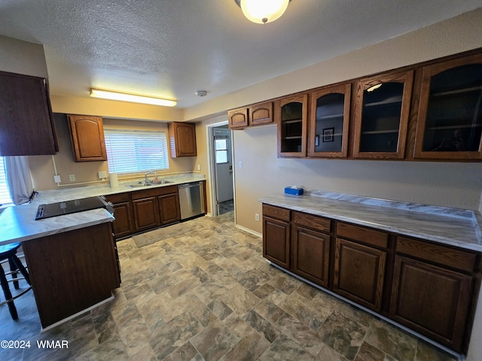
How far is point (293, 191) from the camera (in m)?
2.631
